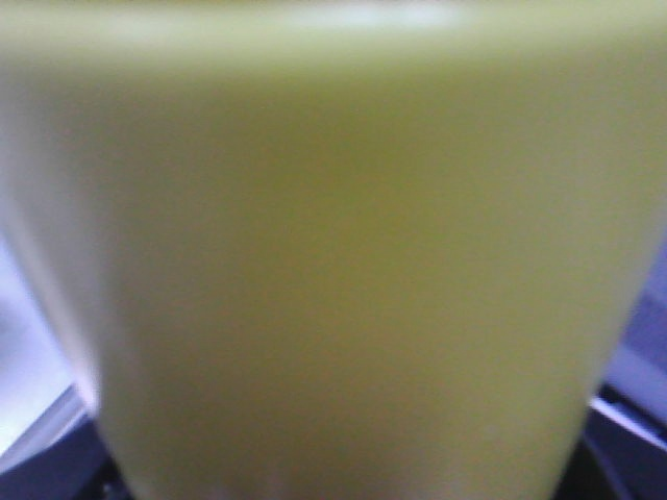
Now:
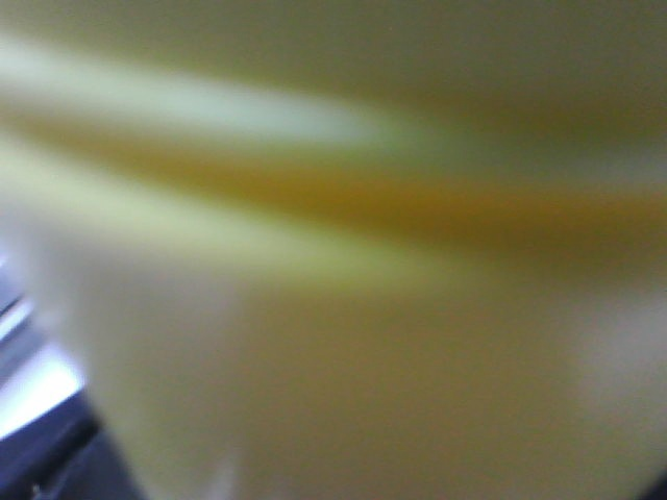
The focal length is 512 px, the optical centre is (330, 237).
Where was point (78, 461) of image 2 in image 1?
on the gripper
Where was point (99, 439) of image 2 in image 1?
on the gripper
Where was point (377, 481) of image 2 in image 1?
out of view
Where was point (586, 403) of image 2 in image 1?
on the gripper
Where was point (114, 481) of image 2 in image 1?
on the gripper
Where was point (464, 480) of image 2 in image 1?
out of view
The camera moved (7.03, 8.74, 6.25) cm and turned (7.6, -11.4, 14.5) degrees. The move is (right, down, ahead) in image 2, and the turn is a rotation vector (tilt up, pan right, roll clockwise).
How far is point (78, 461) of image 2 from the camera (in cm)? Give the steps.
Match in image 1: it moves with the camera, so can't triangulate
Depth by eye ≈ 7.8 cm
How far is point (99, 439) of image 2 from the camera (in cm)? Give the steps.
Match in image 1: it moves with the camera, so can't triangulate
Depth by eye ≈ 8.5 cm
